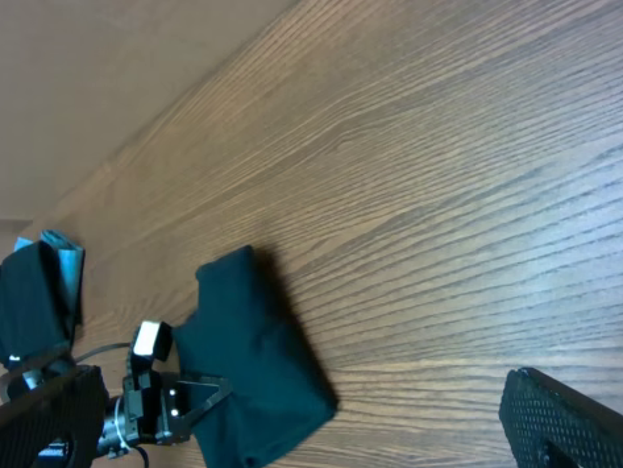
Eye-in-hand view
The distance separating the surface at (258, 70) and the surface at (506, 164) is roughly 30cm.
The surface at (244, 382) sits 42cm from the camera.
From the viewpoint, the surface at (258, 70) is farther than the surface at (506, 164) by approximately 17cm.
From the viewpoint of this photo, the surface at (177, 367) is 52cm away.
The depth of the surface at (285, 99) is 45cm.
